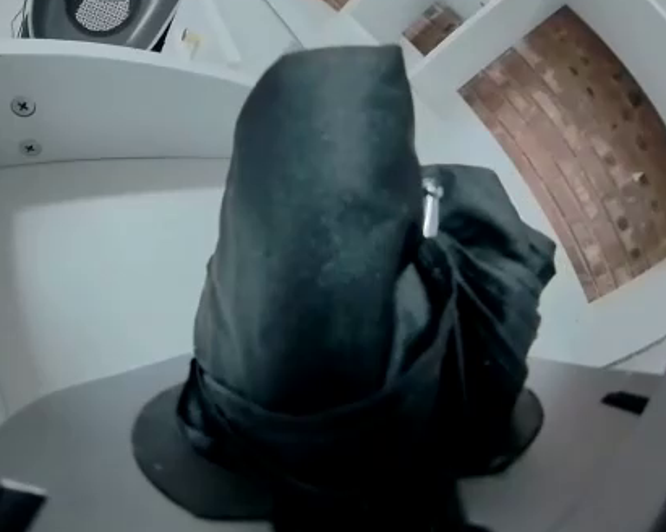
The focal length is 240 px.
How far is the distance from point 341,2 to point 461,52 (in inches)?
28.02

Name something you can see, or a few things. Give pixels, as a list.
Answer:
- folded black umbrella (324, 265)
- drawer (83, 255)

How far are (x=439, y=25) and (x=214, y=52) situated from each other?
2.406ft

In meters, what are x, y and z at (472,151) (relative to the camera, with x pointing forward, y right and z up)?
(0.516, 0.355, 0.275)

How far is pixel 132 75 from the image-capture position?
0.080m

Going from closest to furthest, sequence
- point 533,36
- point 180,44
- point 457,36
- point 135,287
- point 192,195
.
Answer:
point 135,287 → point 192,195 → point 180,44 → point 457,36 → point 533,36

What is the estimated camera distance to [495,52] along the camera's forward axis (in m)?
0.372

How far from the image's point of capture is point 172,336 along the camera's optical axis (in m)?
0.122

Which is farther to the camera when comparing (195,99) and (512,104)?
(512,104)

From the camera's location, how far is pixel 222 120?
0.146m

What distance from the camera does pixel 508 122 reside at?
0.509 metres

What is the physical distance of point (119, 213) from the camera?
118 millimetres

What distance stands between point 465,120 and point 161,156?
0.659 meters

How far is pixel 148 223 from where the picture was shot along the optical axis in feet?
0.427

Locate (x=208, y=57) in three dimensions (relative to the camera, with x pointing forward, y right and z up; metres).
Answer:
(0.203, -0.152, 0.238)

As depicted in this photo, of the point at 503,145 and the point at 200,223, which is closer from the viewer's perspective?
the point at 200,223

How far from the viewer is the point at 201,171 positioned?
6.58 inches

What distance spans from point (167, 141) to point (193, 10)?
286 mm
